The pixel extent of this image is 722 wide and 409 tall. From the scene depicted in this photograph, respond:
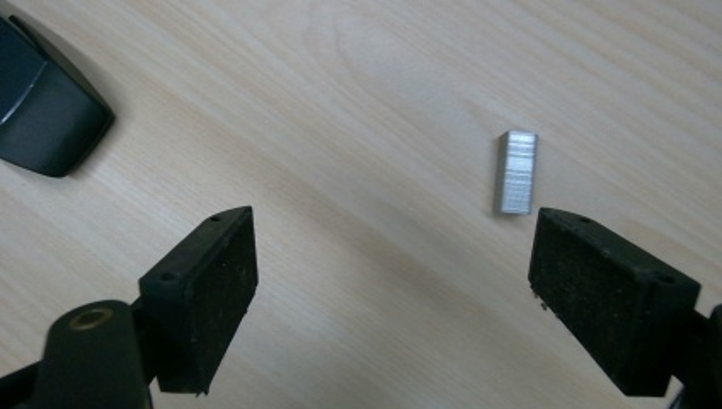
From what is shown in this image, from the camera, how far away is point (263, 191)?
0.17 meters

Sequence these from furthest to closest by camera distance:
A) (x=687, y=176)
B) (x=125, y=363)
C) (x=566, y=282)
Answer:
(x=687, y=176)
(x=566, y=282)
(x=125, y=363)

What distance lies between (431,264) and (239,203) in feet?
0.29

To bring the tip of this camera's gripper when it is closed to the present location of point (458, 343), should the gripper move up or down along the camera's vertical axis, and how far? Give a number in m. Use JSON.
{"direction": "down", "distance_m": 0.053}

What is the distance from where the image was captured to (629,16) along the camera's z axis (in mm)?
162

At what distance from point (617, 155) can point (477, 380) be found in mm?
116

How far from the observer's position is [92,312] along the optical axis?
6.3 centimetres

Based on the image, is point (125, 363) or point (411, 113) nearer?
point (125, 363)

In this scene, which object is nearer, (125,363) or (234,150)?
(125,363)

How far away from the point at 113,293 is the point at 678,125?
0.859 feet

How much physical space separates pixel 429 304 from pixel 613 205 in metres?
0.09

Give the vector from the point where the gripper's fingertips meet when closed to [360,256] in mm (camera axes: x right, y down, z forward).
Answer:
(-9, 14, 51)

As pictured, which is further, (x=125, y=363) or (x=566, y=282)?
(x=566, y=282)

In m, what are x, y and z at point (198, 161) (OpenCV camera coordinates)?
(-0.072, -0.020, 0.166)

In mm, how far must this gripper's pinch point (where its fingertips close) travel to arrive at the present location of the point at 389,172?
56

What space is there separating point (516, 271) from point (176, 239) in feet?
0.50

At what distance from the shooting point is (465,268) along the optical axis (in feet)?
0.53

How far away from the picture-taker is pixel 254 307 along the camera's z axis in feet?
0.54

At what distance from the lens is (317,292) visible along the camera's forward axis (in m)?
0.16

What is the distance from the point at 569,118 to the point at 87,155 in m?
0.22

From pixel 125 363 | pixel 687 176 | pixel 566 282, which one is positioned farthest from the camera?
pixel 687 176

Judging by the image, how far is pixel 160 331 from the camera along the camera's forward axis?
6.5 cm

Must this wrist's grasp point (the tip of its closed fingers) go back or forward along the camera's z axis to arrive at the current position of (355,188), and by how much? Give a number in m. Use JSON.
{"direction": "forward", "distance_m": 0.051}

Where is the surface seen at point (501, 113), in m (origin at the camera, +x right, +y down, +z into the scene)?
(0.063, -0.041, 0.163)

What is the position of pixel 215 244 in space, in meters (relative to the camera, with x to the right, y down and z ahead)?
(-0.030, 0.008, 0.076)

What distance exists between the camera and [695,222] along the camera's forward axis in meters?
0.16

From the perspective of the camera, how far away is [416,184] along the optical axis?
0.535 feet
